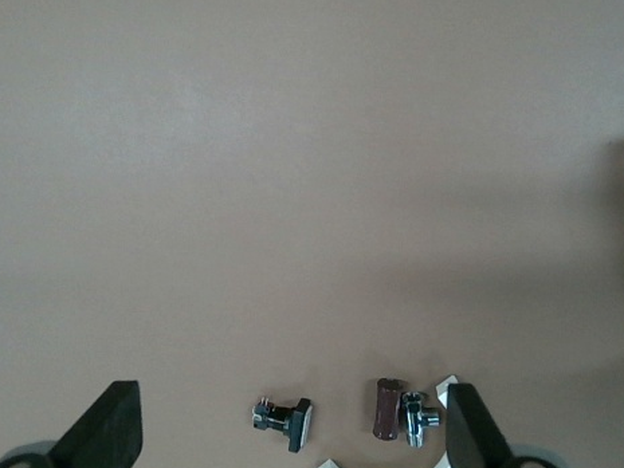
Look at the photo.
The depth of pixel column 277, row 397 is 24.0in.
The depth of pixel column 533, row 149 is 21.6in.
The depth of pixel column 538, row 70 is 21.1in.
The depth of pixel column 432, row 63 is 21.4in.
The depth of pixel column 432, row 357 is 23.2in.
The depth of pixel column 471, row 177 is 22.0in.
